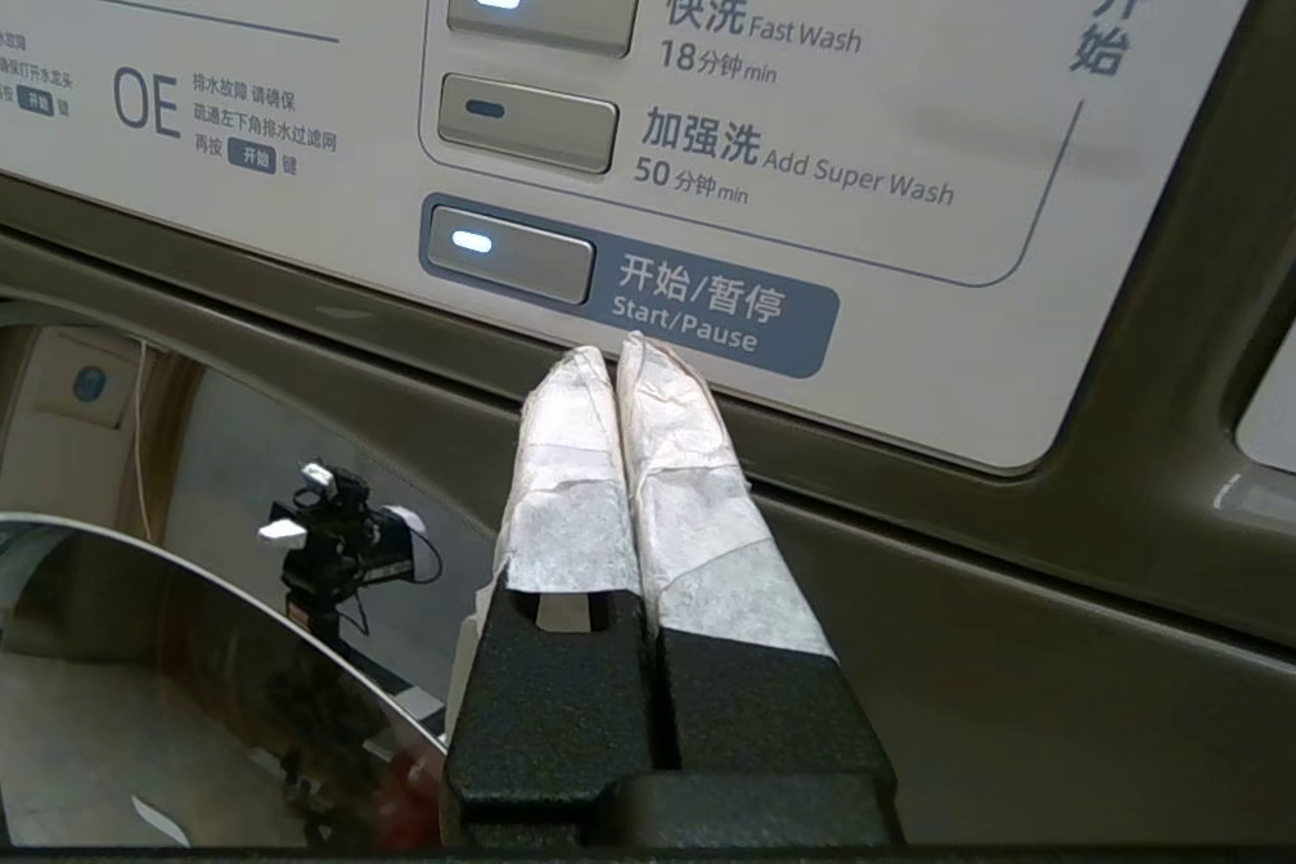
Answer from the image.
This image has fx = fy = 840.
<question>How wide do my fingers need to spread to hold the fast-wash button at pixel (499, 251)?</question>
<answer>roughly 0.5 inches</answer>
